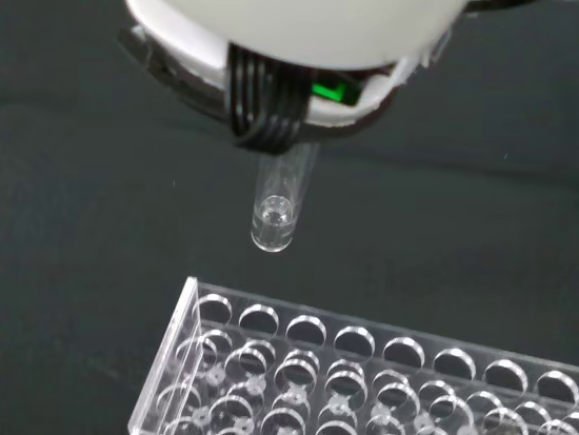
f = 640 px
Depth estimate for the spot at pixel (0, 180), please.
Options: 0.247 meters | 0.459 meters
0.459 meters
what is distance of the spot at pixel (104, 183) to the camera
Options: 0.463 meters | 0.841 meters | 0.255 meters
0.463 meters
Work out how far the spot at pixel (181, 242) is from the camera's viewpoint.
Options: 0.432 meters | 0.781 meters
0.432 meters
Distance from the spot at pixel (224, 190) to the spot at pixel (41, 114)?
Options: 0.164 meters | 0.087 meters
0.164 meters
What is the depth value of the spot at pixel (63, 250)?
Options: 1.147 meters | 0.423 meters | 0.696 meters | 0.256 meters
0.423 meters
